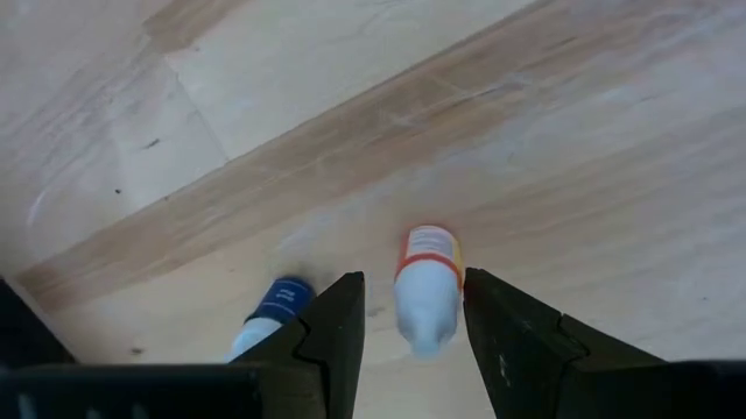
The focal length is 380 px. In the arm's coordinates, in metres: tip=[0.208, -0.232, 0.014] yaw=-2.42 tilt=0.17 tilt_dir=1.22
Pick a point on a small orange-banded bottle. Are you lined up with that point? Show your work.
Small orange-banded bottle: pixel (431, 267)
Spot straight below the gripper: (411, 278)
Offset right in the image ≈ 0.005 m
Offset up in the image ≈ 0.007 m
Image right, in the arm's axes = (cos(yaw), sin(yaw)) = (cos(-2.42), sin(-2.42)) = (-0.751, -0.661)
Image up, in the arm's axes = (-sin(yaw), cos(yaw)) = (0.661, -0.751)
Move = offset right × image right + offset up × image up = 0.005 × (-0.751, -0.661) + 0.007 × (0.661, -0.751) = (0.001, -0.009) m
Target = tip + move = (0.208, -0.232) + (0.001, -0.009) = (0.209, -0.241) m
Distance to move = √(0.001² + (-0.009)²) = 0.009 m
Lined up (within 0.02 m)? 0.009 < 0.02, so yes
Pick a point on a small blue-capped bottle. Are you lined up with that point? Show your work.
Small blue-capped bottle: pixel (291, 295)
Spot straight below the gripper: (411, 278)
Offset right in the image ≈ -0.041 m
Offset up in the image ≈ -0.017 m
Image right, in the arm's axes = (cos(yaw), sin(yaw)) = (cos(-2.42), sin(-2.42)) = (-0.751, -0.661)
Image up, in the arm's axes = (-sin(yaw), cos(yaw)) = (0.661, -0.751)
Move = offset right × image right + offset up × image up = -0.041 × (-0.751, -0.661) + (-0.017) × (0.661, -0.751) = (0.020, 0.040) m
Target = tip + move = (0.208, -0.232) + (0.020, 0.040) = (0.228, -0.192) m
Distance to move = √(0.020² + 0.040²) = 0.045 m
Lined up (within 0.02 m)? 0.045 ≥ 0.02, so no
